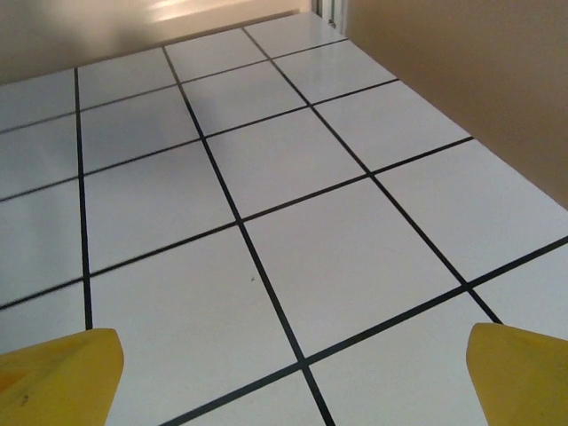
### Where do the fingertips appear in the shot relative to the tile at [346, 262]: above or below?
below

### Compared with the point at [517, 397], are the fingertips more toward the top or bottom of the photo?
top

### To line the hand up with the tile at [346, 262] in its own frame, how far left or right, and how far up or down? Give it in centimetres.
3.5 cm to the right / 4.5 cm down

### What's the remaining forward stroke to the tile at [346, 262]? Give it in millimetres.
107 mm

